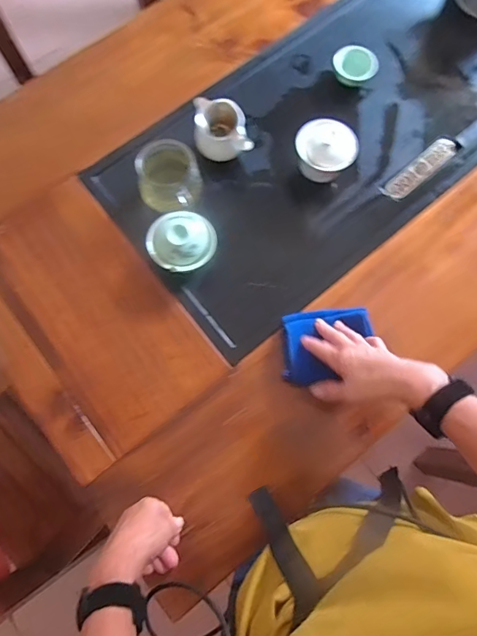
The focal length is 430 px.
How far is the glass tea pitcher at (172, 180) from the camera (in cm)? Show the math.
Opposite edges: (166, 138), (166, 213)
Real size ≈ 10.9 cm
Apparent size = 213 − 138 = 75 px
Distance from the camera = focal length × real size / apparent size = 430 × 10.9 / 75 = 62.5 cm
